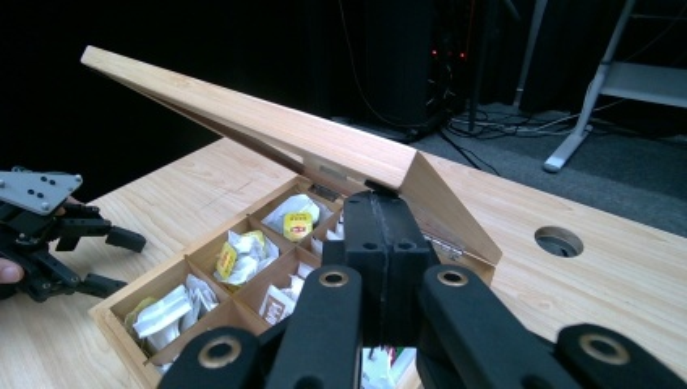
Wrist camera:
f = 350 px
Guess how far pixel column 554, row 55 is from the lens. 74.1 in.
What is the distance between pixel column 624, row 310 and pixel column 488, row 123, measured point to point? 73.2 in.
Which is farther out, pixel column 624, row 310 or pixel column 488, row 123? Pixel column 488, row 123.
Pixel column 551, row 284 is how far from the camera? 13.9 in.
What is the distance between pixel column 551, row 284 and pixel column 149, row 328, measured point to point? 14.4 in.
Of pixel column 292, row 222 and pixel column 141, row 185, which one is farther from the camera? Pixel column 141, row 185.
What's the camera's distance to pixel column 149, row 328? 10.2 in.
